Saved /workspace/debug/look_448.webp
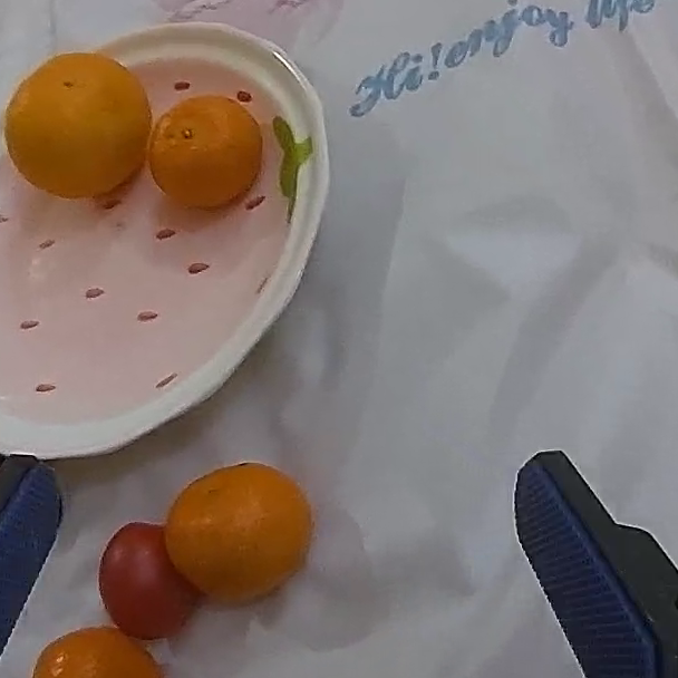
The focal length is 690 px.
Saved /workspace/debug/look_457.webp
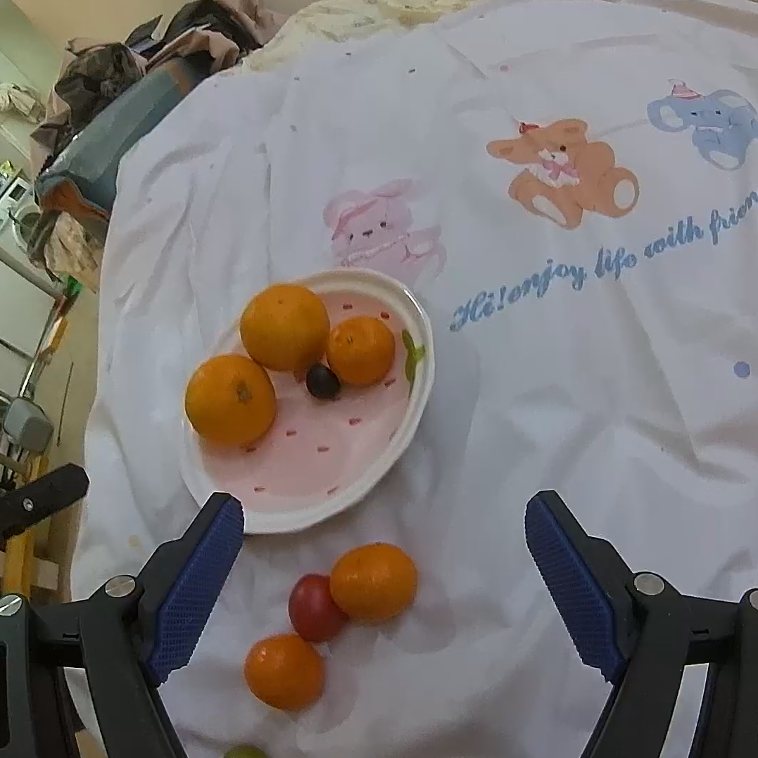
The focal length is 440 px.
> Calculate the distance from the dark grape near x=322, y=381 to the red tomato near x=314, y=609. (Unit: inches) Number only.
5.6
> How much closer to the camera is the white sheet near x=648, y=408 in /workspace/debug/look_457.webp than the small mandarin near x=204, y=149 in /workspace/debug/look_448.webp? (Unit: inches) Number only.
2.2
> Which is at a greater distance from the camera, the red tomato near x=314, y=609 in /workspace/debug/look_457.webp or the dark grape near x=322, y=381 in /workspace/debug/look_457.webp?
dark grape
